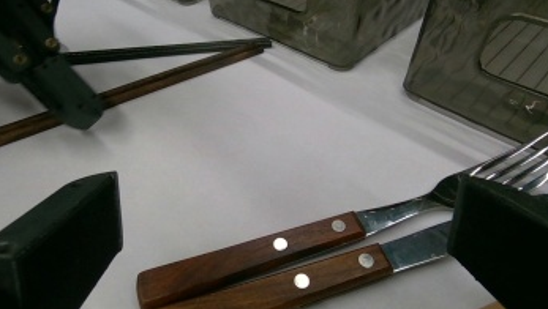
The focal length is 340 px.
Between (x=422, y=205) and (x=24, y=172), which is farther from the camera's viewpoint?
(x=24, y=172)

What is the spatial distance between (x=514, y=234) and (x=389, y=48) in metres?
0.207

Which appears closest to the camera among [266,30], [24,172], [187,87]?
[24,172]

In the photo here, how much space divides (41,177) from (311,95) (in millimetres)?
169

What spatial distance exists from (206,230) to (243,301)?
0.043 metres

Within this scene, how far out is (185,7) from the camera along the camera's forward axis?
321mm

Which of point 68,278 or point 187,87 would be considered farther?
point 187,87

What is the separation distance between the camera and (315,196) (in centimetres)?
17.1

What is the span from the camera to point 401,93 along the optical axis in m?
0.221

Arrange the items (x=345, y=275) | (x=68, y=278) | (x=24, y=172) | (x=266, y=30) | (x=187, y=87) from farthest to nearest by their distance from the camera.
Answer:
1. (x=266, y=30)
2. (x=187, y=87)
3. (x=24, y=172)
4. (x=345, y=275)
5. (x=68, y=278)

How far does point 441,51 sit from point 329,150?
0.080m

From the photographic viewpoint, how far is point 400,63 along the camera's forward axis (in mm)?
243

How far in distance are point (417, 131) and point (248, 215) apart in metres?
0.107

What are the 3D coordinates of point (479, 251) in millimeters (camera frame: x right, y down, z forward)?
(48, 23, 84)

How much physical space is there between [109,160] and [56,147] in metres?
0.041

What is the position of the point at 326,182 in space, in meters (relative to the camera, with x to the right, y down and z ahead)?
(0.026, 0.014, 0.177)

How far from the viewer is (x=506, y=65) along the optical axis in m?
0.230

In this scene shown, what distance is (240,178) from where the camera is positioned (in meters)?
0.180

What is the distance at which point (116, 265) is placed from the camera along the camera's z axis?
0.148 m

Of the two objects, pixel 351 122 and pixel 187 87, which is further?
pixel 187 87

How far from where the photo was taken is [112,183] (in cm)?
8.0

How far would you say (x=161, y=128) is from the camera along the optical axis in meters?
0.209

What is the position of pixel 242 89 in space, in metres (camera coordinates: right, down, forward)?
(-0.022, -0.044, 0.232)
